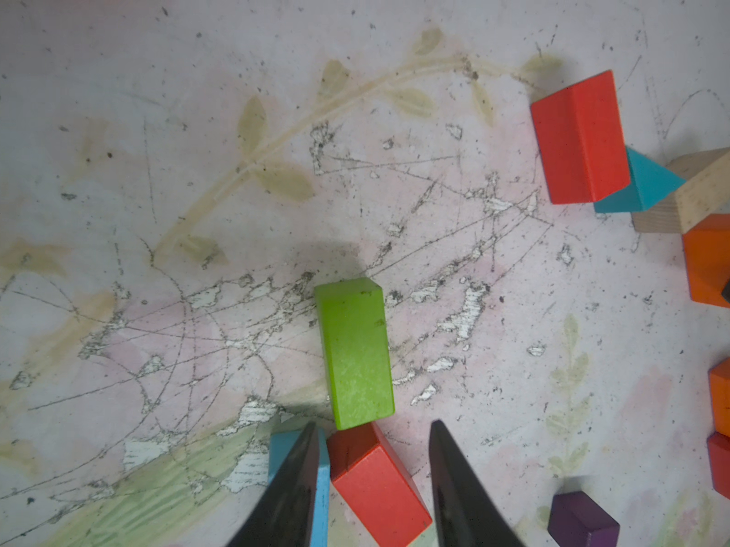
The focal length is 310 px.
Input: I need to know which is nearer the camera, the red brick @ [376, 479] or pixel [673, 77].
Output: red brick @ [376, 479]
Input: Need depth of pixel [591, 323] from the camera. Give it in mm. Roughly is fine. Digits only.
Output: 216
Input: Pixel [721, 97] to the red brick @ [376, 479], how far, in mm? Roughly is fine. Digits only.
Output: 348
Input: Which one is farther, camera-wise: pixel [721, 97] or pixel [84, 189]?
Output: pixel [721, 97]
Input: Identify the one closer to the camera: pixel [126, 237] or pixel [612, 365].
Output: pixel [126, 237]
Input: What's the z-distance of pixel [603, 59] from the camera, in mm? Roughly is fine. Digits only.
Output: 189
